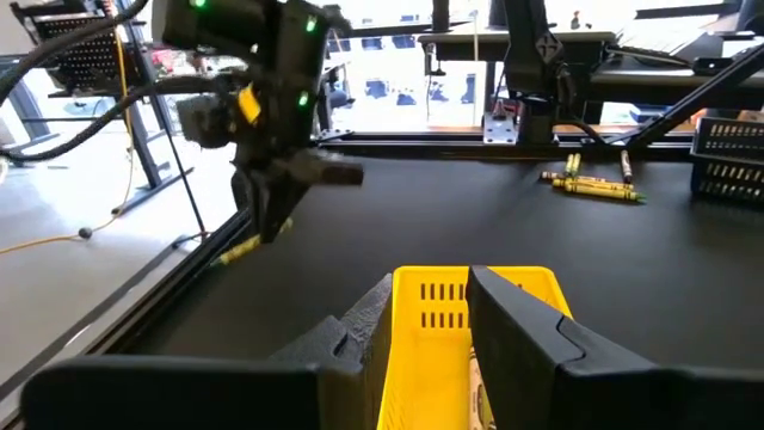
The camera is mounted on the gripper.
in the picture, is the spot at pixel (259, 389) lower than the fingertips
yes
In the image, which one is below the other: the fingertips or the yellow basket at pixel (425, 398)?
the yellow basket at pixel (425, 398)
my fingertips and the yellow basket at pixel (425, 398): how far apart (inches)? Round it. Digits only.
7
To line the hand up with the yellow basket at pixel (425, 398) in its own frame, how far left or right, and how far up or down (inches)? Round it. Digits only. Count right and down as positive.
1, 6
